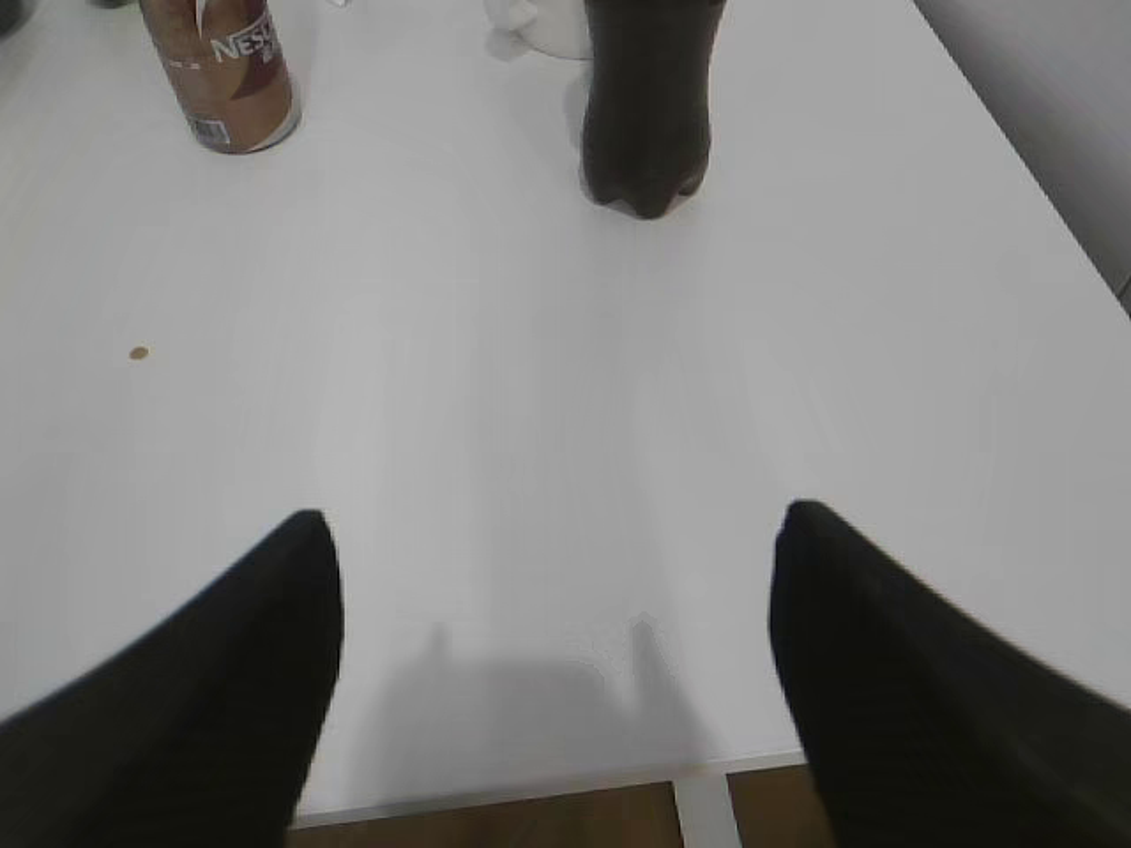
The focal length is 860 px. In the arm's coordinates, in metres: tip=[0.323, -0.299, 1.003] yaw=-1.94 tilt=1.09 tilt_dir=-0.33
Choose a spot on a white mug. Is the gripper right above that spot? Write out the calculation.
White mug: at (552, 25)
Spot straight below the gripper: (604, 840)
Error right in the picture: about -0.007 m
Error up in the picture: about 0.404 m
Picture right, in the arm's axes = (cos(yaw), sin(yaw)) = (cos(-1.94), sin(-1.94)) = (-0.361, -0.933)
Picture up, in the arm's axes = (-sin(yaw), cos(yaw)) = (0.933, -0.361)
Move = error right * picture right + error up * picture up = -0.007 * (-0.361, -0.933) + 0.404 * (0.933, -0.361) = (0.379, -0.139) m
Target = tip + move = (0.323, -0.299) + (0.379, -0.139) = (0.702, -0.438) m
Length of the move = sqrt(0.379^2 + (-0.139)^2) = 0.404 m
Lined up (within 0.02 m)? 0.404 >= 0.02, so no
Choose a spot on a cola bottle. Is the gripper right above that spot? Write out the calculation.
Cola bottle: at (645, 136)
Spot straight below the gripper: (604, 840)
Error right in the picture: about 0.034 m
Error up in the picture: about 0.264 m
Picture right, in the arm's axes = (cos(yaw), sin(yaw)) = (cos(-1.94), sin(-1.94)) = (-0.361, -0.933)
Picture up, in the arm's axes = (-sin(yaw), cos(yaw)) = (0.933, -0.361)
Move = error right * picture right + error up * picture up = 0.034 * (-0.361, -0.933) + 0.264 * (0.933, -0.361) = (0.234, -0.127) m
Target = tip + move = (0.323, -0.299) + (0.234, -0.127) = (0.557, -0.426) m
Length of the move = sqrt(0.234^2 + (-0.127)^2) = 0.266 m
Lined up (within 0.02 m)? 0.266 >= 0.02, so no
